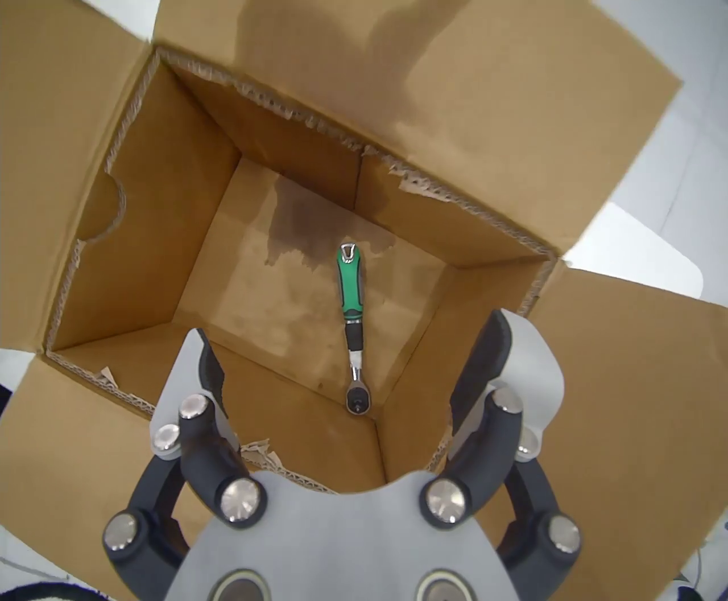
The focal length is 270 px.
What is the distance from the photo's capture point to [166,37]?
0.16 m

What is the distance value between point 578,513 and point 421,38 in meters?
0.27

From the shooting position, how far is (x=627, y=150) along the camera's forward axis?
0.15 m

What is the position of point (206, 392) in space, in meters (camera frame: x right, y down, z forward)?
(-0.046, 0.029, 0.087)

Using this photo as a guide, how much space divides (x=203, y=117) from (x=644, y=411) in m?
0.37

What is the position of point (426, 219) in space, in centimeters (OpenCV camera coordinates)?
(6.0, -6.7, 22.6)

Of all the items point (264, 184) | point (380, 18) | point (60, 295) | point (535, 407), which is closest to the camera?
point (535, 407)

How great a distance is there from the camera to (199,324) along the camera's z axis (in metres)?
0.34

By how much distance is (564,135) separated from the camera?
0.504 feet

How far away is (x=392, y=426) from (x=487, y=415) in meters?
0.25

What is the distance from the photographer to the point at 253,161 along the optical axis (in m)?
0.32

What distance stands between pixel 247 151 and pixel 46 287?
21.0cm

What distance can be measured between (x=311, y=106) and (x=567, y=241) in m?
0.19

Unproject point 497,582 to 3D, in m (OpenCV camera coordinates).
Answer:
(0.026, 0.050, 0.046)

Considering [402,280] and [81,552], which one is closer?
[81,552]

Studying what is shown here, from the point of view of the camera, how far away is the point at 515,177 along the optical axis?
0.543ft

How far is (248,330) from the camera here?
34.2 centimetres

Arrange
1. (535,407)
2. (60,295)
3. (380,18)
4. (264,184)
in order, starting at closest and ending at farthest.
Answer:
(535,407) → (380,18) → (60,295) → (264,184)

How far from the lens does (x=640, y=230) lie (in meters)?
0.34

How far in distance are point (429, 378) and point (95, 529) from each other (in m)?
0.28

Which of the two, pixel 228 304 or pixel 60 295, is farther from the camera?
pixel 228 304

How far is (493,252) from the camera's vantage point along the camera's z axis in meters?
0.22
